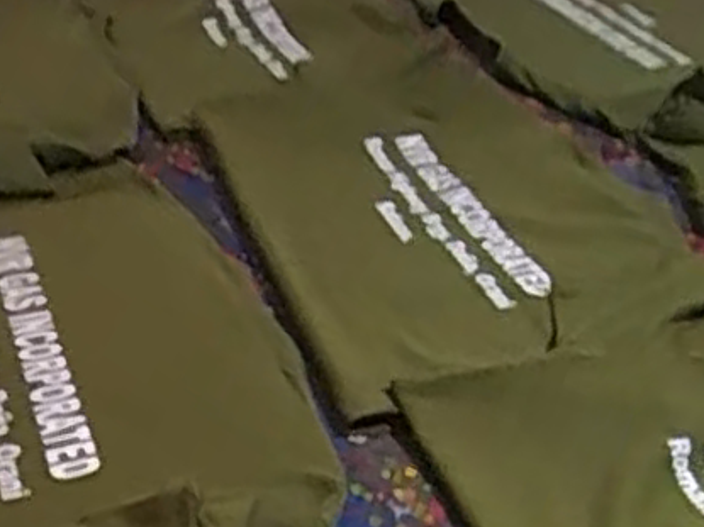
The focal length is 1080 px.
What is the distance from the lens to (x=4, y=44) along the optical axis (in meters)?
1.168

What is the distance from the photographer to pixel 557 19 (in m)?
1.326

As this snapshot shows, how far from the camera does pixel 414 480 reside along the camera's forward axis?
67.7 centimetres

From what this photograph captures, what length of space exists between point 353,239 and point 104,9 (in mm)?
436

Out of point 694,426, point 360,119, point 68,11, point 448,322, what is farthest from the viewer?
point 68,11

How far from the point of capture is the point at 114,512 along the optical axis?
577 millimetres

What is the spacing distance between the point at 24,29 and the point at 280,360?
2.072 ft

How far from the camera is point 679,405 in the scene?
2.466ft

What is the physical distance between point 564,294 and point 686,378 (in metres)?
0.128

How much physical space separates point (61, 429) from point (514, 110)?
60.8cm

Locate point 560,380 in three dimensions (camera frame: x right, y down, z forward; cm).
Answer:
(14.3, 8.0, 75.2)

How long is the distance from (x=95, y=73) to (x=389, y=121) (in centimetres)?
31.1

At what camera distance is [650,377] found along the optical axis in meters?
0.768

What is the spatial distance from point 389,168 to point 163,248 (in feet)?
0.855

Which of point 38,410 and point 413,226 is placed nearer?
point 38,410

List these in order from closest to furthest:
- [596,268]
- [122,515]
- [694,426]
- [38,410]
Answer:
[122,515], [38,410], [694,426], [596,268]

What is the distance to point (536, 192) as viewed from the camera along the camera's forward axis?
1052 millimetres

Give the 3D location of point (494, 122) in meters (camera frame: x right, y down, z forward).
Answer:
(0.145, -0.144, 1.114)

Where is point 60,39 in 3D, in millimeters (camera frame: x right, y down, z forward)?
(-320, -246, 1174)

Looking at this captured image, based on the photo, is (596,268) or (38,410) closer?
(38,410)

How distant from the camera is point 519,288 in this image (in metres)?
0.848

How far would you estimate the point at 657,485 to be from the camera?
2.269 ft

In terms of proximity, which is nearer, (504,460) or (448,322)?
(504,460)
